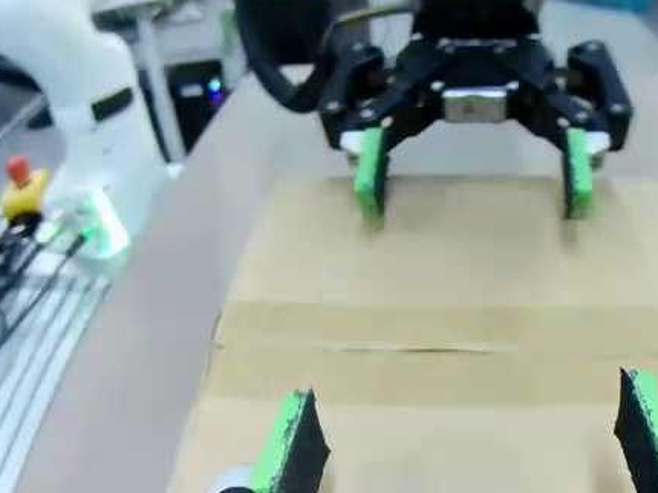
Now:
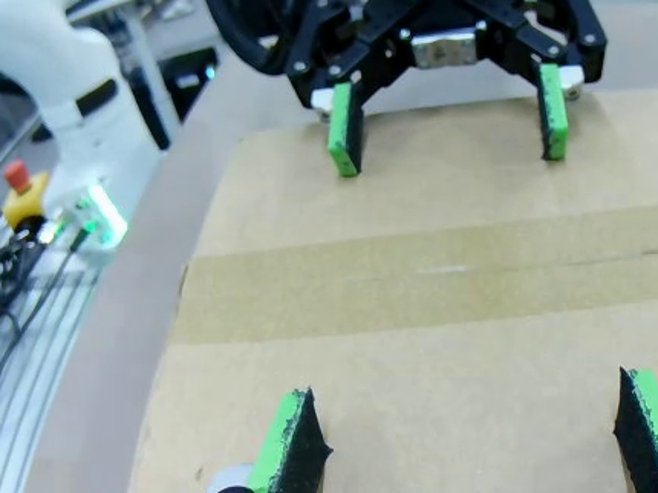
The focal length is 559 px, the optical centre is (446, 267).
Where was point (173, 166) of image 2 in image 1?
[185, 187]
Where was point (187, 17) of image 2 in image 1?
[195, 24]
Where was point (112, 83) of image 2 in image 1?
[128, 91]
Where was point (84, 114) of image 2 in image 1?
[98, 119]
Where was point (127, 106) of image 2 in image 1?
[140, 116]
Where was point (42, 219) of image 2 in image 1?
[40, 218]
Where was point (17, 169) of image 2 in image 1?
[18, 162]
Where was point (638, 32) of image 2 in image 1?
[650, 103]
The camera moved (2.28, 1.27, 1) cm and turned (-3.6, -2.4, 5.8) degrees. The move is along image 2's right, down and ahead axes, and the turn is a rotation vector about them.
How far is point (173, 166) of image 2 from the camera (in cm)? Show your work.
In image 1: (185, 187)
Lens distortion: too large to triangulate
Depth by eye ≈ 46.3 cm
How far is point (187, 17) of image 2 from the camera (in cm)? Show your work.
In image 1: (195, 24)
Lens distortion: too large to triangulate
Depth by eye ≈ 286.3 cm
